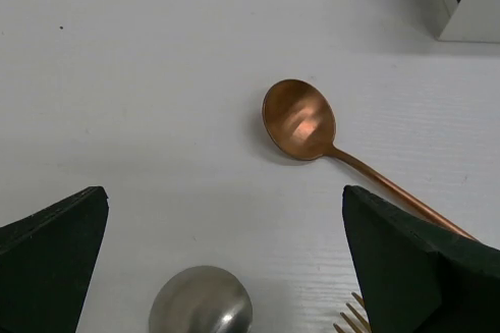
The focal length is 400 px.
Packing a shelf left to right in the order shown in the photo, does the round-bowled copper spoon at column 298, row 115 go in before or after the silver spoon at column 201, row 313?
after

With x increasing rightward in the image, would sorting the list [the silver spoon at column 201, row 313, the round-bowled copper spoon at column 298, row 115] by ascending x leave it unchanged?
yes

